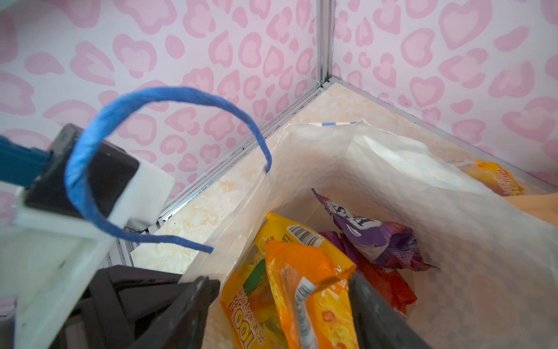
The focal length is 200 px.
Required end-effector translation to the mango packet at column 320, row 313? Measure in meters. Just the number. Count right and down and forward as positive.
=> (+0.031, +0.051, +0.018)
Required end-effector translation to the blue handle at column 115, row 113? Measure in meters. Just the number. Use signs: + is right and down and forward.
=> (-0.048, -0.077, -0.001)
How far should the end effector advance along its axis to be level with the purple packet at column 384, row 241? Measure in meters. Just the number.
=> 0.104
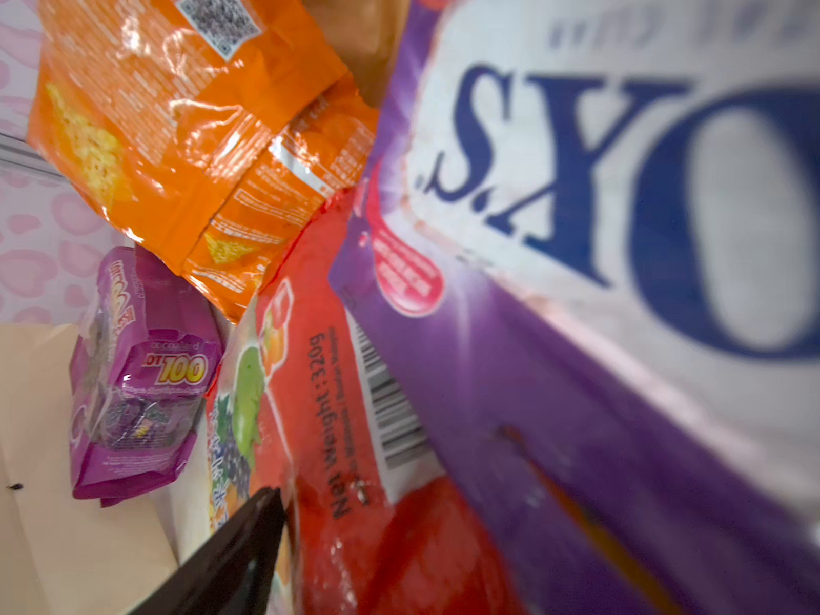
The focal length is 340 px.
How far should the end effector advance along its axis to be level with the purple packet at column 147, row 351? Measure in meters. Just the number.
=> 0.134
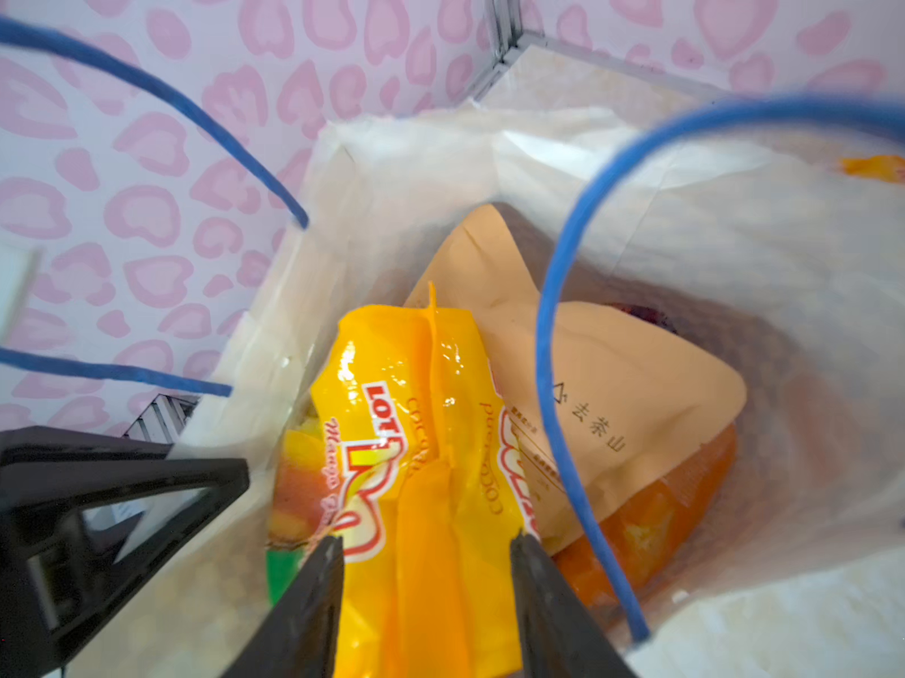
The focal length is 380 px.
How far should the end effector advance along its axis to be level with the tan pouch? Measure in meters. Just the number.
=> 0.063
